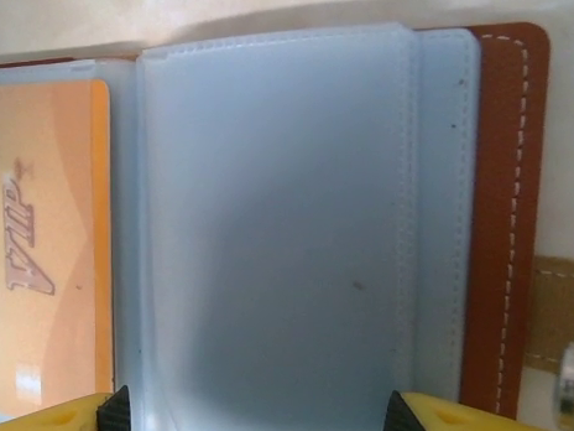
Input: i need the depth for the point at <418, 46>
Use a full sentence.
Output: The camera sees the point at <418, 46> at a depth of 8.8 cm.
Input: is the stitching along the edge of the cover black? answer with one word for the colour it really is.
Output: white
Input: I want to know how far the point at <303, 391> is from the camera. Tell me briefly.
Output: The scene depth at the point at <303, 391> is 9.9 cm.
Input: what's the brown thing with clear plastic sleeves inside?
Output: it's a card holder lying open.
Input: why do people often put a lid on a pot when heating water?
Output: a lid keeps the heat in so the water boils faster.
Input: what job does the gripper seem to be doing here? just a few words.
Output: handling cards in a holder
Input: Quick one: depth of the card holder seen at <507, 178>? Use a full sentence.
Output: In camera coordinates, the card holder seen at <507, 178> has a depth of 9.2 cm.
